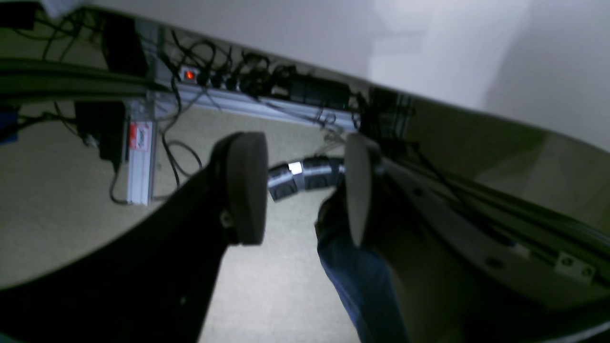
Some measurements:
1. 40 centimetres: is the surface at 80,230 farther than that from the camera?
Yes
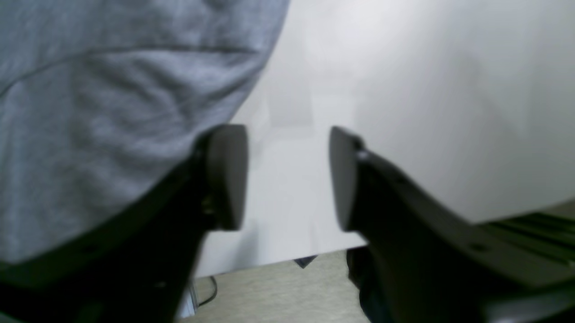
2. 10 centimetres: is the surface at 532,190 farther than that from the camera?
Yes
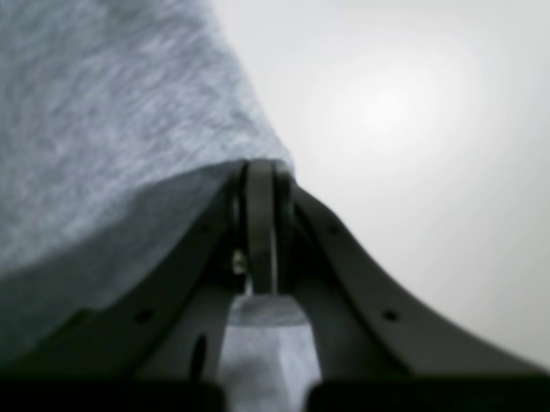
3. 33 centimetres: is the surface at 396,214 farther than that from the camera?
No
